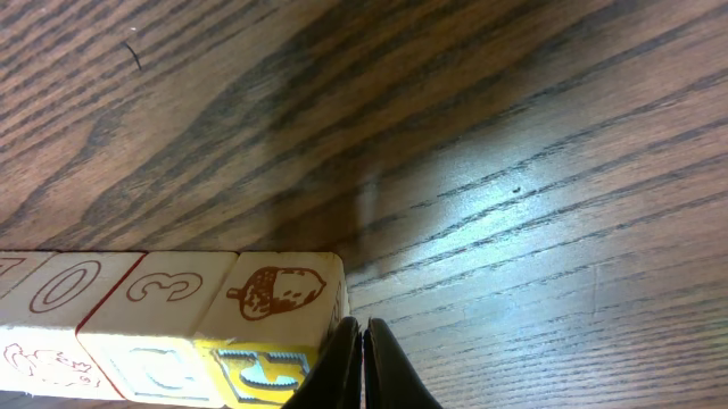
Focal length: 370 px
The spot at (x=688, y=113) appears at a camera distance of 7 cm.
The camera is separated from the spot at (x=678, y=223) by 9 cm.
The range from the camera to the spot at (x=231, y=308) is 9 cm.
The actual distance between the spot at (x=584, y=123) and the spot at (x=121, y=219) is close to 12 cm.
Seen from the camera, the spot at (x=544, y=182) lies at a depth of 8 cm.
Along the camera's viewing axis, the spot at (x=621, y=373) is 12 cm out.
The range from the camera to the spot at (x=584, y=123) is 8 cm.
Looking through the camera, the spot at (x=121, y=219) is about 11 cm away.
